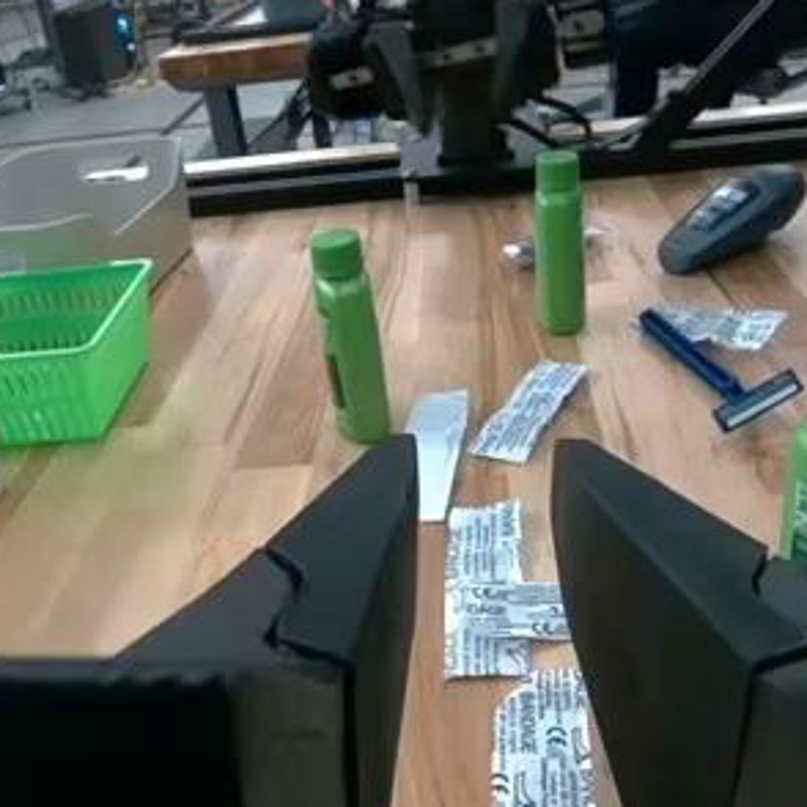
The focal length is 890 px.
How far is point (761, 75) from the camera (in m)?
0.72
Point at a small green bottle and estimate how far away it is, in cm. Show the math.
Position in the image: (555, 163)
Endpoints: (558, 152), (558, 333)
Span in pixels = 333 - 152 = 181 px
True span: about 9.9 cm
Depth = focal length * true span / span in pixels = 890 * 9.9 / 181 = 48.7 cm
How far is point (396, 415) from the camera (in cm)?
44.0
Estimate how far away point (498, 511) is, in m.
0.36
